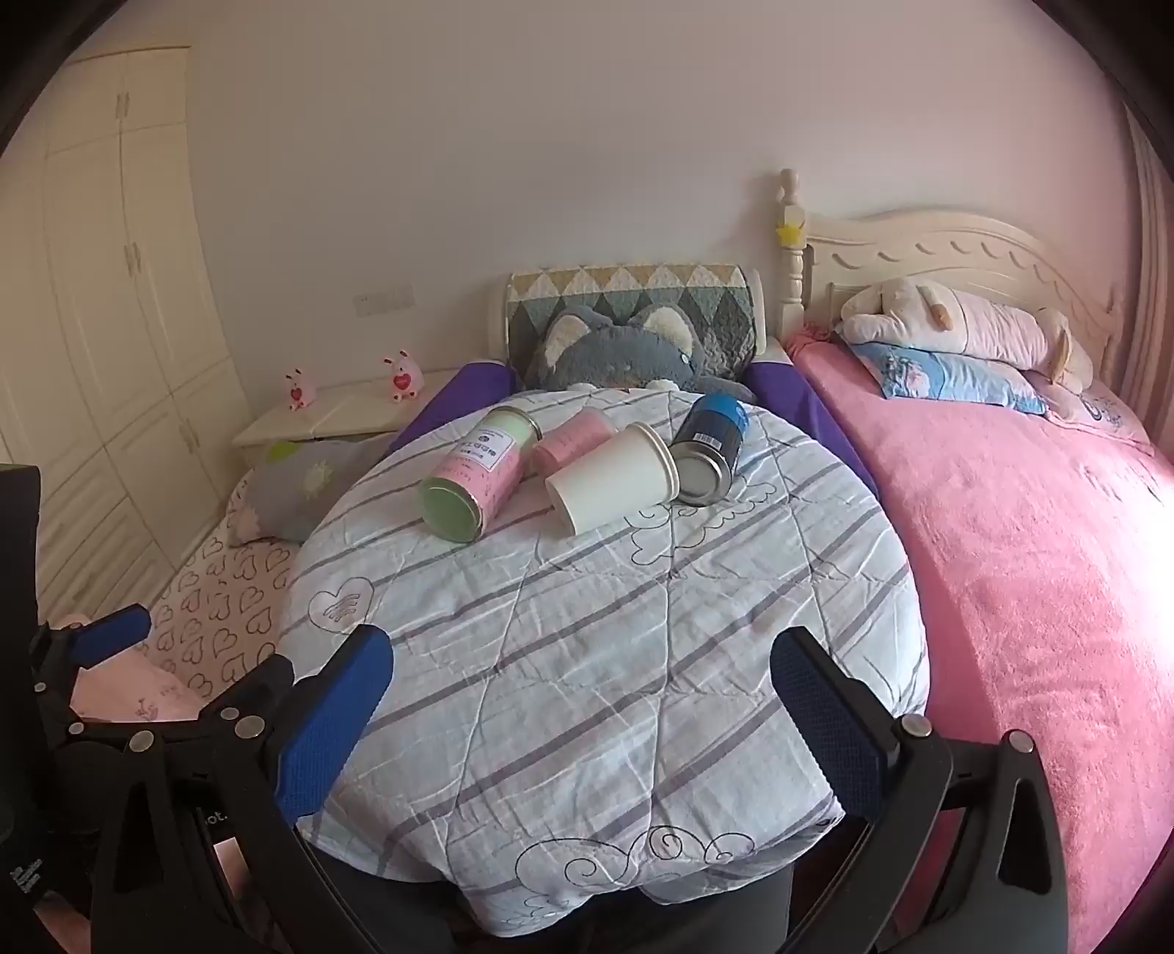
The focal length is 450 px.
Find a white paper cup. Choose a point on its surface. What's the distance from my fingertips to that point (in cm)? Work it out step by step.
Where the fingertips would meet: at (582, 627), depth: about 12.9 cm
White paper cup: at (629, 475), depth: about 35.5 cm
Ahead = object depth - fingertip depth = 35.5 - 12.9 = 22.6 cm
Right of the fingertips: about 3.9 cm
Down from the fingertips: about -5.8 cm
Total distance = sqrt(ahead^2 + right^2 + down^2) = sqrt(22.6^2 + 3.9^2 + (-5.8)^2) = 23.7 cm
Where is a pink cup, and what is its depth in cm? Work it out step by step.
Position in the image: (588, 428)
Opposite edges: (533, 463), (607, 417)
Span in pixels = sqrt((607 - 533)^2 + (463 - 417)^2) = 87 px
Real span: about 8.0 cm
Depth = focal length * real span / span in pixels = 450 * 8.0 / 87 = 41.4 cm
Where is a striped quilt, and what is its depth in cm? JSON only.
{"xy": [580, 726], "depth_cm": 23.5}
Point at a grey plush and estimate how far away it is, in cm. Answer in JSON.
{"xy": [637, 352], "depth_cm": 101.3}
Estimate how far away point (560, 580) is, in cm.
33.7
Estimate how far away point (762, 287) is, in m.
1.163
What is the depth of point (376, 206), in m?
1.165
